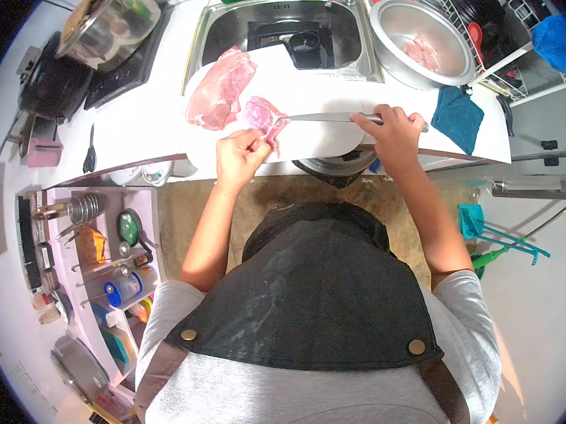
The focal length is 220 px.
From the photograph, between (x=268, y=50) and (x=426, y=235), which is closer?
(x=426, y=235)

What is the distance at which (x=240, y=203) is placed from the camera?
4.661 feet

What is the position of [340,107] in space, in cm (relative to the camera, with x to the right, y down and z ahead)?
(10.9, -20.4, 37.4)

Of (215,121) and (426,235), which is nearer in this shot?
(426,235)

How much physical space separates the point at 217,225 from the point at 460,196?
1.559m

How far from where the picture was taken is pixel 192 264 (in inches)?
12.49

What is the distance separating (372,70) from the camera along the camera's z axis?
0.370 meters

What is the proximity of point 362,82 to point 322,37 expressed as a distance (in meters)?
0.248

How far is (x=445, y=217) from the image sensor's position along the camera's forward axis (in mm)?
271

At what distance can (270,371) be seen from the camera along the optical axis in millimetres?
129

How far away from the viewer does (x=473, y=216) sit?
1063 mm

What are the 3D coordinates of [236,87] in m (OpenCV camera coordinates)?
(-0.096, -0.249, 0.374)

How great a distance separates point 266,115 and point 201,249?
0.263 metres

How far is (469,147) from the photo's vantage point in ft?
1.105

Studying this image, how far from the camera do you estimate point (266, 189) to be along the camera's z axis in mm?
1355

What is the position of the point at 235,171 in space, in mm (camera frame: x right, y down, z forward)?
(-71, -61, 318)

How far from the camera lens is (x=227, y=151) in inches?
12.11

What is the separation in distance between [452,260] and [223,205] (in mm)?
378

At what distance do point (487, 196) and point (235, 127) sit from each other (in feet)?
5.354

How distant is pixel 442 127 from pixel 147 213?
1.610 metres
